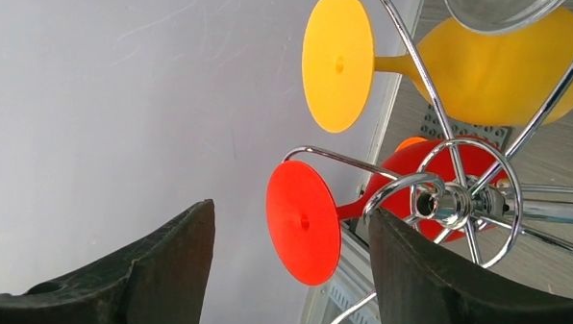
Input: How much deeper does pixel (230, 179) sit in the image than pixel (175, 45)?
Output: Approx. 4.6 inches
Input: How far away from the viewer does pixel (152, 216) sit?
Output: Approx. 24.8 inches
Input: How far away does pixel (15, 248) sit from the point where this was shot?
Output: Approx. 21.8 inches
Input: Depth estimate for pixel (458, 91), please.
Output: Approx. 9.5 inches
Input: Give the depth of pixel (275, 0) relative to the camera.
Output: Approx. 23.2 inches
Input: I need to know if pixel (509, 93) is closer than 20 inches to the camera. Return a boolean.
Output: True
